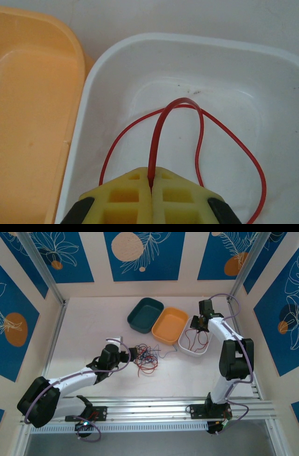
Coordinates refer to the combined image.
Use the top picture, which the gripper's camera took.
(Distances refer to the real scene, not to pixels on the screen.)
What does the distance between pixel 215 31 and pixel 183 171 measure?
0.464 feet

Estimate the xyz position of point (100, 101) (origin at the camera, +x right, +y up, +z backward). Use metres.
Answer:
(-0.039, 0.008, -0.147)

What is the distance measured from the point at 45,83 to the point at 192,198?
202 mm

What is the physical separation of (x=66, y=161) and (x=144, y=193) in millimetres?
85

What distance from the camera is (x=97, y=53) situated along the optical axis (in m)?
0.202

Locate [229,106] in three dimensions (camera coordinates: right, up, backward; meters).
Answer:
(0.075, 0.005, -0.171)

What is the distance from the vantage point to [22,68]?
0.688 ft

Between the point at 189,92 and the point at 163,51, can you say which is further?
the point at 189,92

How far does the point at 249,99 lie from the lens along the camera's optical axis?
165mm

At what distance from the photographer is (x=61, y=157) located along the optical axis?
130mm

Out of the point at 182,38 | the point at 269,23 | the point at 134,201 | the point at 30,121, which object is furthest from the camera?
the point at 30,121

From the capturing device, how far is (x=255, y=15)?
0.576 ft

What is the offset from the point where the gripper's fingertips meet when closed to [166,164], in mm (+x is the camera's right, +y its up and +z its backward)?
(16, -18, -85)

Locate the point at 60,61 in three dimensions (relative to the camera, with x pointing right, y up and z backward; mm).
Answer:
(-97, 55, -200)

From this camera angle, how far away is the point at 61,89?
0.200m

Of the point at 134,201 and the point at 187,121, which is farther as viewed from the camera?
the point at 187,121

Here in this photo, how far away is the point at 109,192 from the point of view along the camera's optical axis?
0.222ft

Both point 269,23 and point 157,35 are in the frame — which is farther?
point 269,23

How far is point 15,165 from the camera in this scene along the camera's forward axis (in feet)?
0.676

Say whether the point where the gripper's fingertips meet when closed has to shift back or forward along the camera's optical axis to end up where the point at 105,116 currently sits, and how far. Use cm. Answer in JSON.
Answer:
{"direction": "forward", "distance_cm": 6.7}

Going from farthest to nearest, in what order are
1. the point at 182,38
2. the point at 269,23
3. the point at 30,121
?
the point at 30,121 → the point at 269,23 → the point at 182,38

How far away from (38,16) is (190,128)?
0.519ft

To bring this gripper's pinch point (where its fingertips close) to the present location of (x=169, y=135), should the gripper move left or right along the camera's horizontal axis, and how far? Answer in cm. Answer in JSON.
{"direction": "right", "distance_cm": 1.9}

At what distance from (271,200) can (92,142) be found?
0.153 meters

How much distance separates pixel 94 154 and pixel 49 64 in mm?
120

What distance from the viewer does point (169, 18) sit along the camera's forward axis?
7.48 inches

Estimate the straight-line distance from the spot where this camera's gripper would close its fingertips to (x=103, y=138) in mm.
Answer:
85
